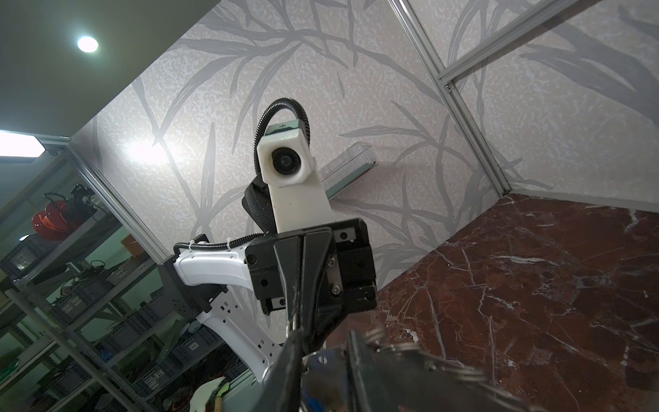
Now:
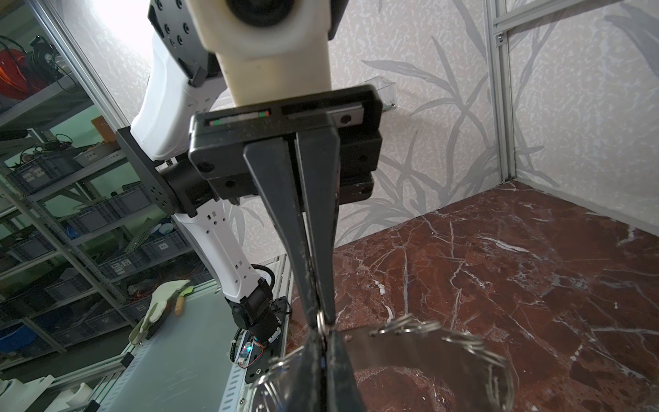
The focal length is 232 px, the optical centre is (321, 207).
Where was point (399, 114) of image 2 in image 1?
[384, 166]
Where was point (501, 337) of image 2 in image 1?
[546, 358]
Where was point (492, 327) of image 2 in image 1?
[533, 349]
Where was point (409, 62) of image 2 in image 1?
[379, 124]
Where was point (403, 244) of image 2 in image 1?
[424, 284]
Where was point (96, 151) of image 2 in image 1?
[126, 267]
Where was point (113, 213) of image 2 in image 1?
[143, 324]
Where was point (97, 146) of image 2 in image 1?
[126, 263]
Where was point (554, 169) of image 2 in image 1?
[540, 174]
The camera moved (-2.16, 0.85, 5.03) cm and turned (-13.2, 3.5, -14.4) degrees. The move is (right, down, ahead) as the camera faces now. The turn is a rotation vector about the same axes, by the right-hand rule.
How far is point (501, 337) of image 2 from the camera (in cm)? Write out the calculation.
Match in image 1: (546, 358)
Lens distortion: small, but non-square pixels can throw off triangulation
Depth by eye ~ 36.1 cm
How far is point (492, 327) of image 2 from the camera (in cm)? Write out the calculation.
Match in image 1: (533, 349)
Lens distortion: small, but non-square pixels can throw off triangulation
Depth by eye ~ 37.9 cm
